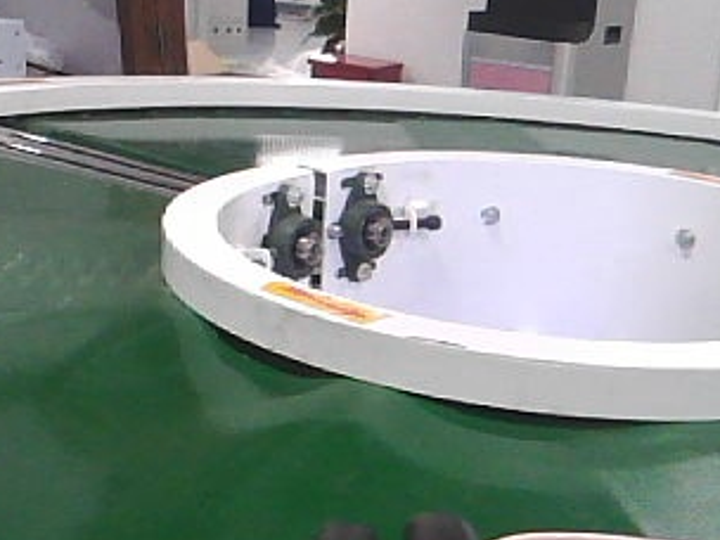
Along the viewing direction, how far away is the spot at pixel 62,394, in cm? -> ~61.7cm
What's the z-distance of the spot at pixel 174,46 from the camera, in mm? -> ~2007mm
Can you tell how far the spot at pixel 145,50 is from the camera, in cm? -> ~196.4cm
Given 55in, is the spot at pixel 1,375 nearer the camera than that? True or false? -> True
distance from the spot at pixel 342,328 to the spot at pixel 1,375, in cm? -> ~18.5cm
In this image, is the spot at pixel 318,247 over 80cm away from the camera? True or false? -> True
